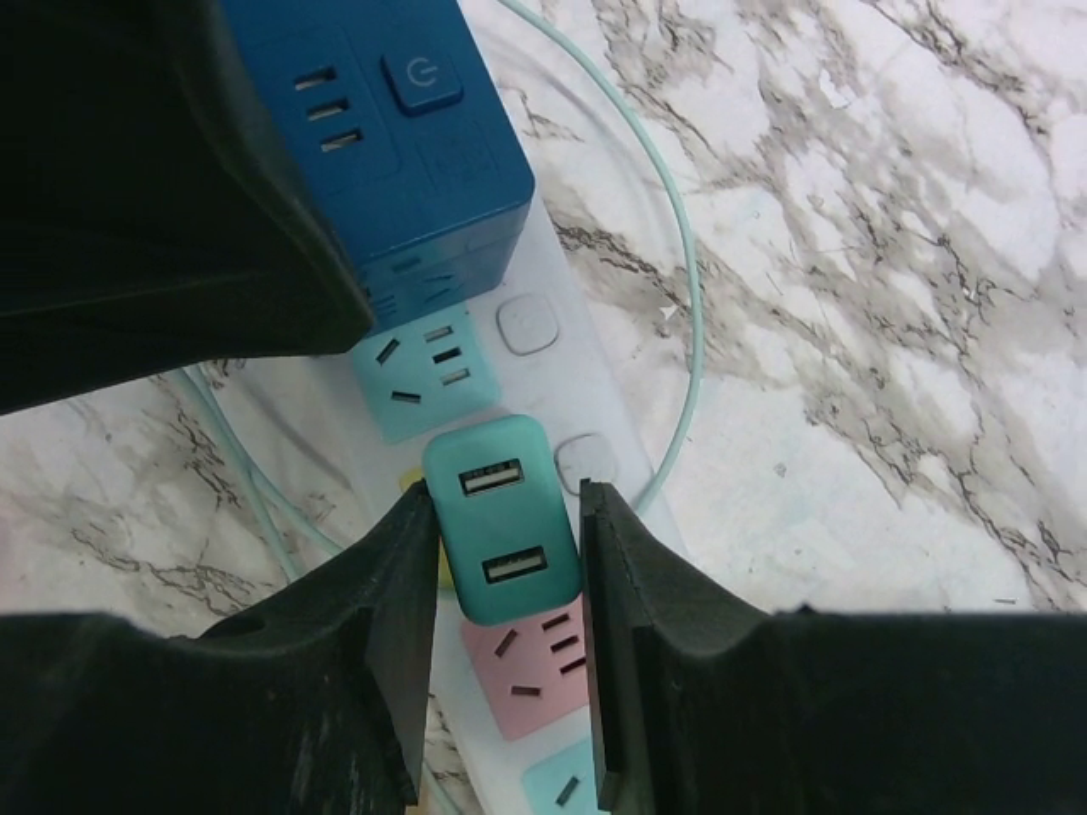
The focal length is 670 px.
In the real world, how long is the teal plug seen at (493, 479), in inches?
1.6 inches.
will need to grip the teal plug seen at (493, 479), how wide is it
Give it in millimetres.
24 millimetres.
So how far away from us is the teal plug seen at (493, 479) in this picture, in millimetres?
133 millimetres.
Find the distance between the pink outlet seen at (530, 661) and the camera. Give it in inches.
7.9 inches.
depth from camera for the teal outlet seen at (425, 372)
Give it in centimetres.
19.1 centimetres.
